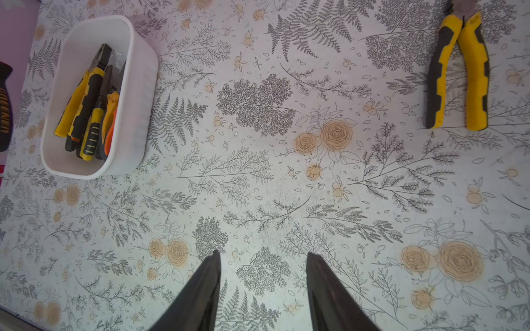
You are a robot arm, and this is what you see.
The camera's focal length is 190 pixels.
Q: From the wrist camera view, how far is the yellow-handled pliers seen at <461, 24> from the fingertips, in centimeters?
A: 31.7 cm
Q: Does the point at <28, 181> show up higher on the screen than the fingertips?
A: yes
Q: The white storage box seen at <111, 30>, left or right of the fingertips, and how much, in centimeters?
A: 26.4 cm left
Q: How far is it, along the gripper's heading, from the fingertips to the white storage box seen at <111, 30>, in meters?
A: 0.321 m
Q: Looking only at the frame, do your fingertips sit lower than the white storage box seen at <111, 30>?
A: yes
